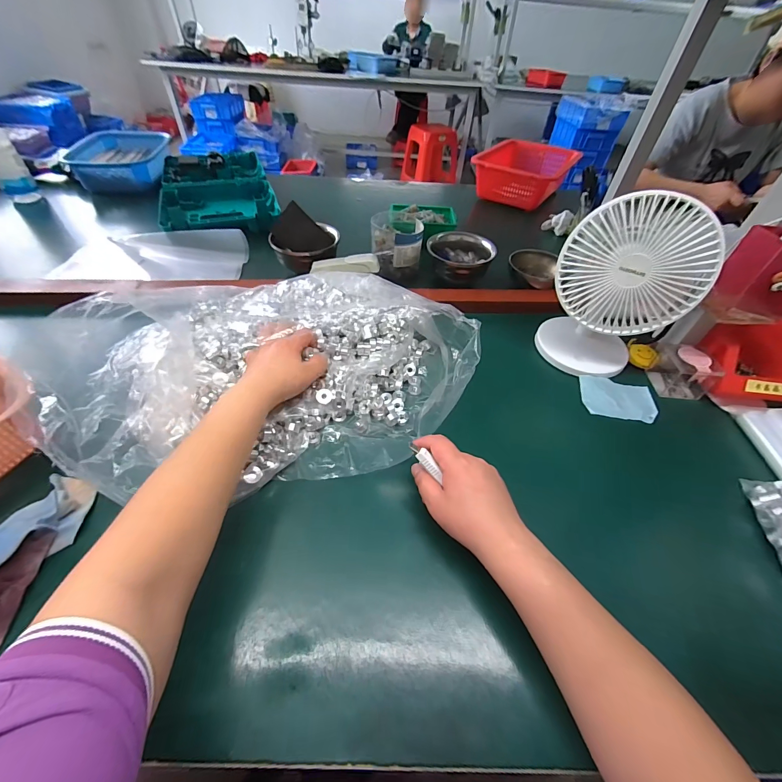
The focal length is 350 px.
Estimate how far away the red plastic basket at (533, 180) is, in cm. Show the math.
Endpoints: (472, 158), (564, 180)
Physical size ~ 26.6 cm
Size in pixels = sqrt((564 - 472)**2 + (180 - 158)**2) = 95 px
Depth = focal length * physical size / size in pixels = 350 * 26.6 / 95 = 98.0 cm
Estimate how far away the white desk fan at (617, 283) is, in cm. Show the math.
Endpoints: (537, 352), (707, 207)
Physical size ~ 30.0 cm
Size in pixels = sqrt((707 - 537)**2 + (352 - 207)**2) = 223 px
Depth = focal length * physical size / size in pixels = 350 * 30.0 / 223 = 47.1 cm
